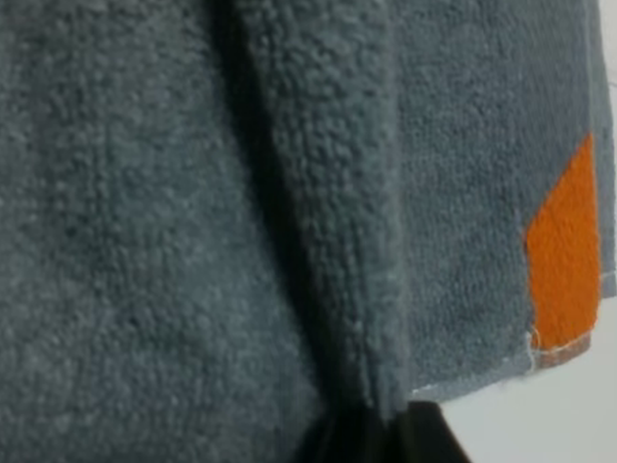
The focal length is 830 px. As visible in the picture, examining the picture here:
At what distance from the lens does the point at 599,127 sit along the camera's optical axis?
0.180 metres

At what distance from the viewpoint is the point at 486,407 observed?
18.9 centimetres

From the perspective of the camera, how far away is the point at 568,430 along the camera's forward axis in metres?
0.196

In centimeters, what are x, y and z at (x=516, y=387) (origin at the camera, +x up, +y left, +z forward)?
(-3.6, -4.8, 19.0)

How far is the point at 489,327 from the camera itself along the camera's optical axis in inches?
7.01

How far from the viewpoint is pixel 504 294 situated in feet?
0.583

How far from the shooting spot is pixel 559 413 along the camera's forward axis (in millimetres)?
195

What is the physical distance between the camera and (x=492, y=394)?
18.8cm

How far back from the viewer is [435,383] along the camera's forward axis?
175mm

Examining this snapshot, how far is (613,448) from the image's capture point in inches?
7.79
